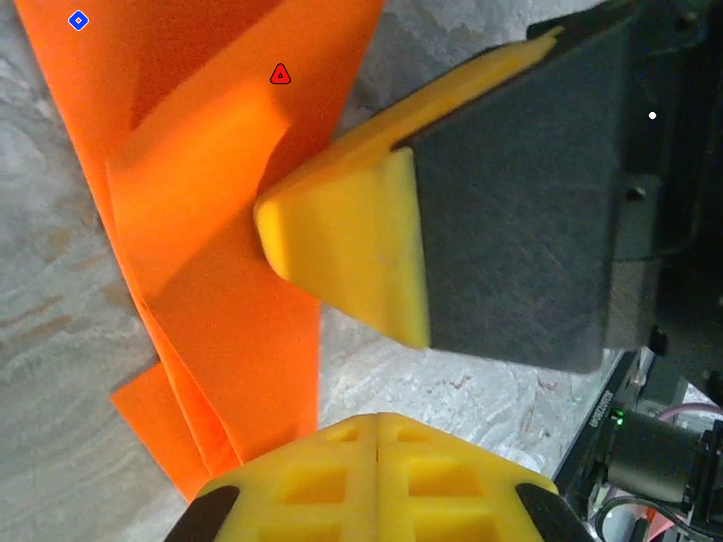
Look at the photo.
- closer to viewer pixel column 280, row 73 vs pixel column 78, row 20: pixel column 78, row 20
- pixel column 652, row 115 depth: 7.3 centimeters
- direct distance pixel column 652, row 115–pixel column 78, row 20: 9.2 centimeters
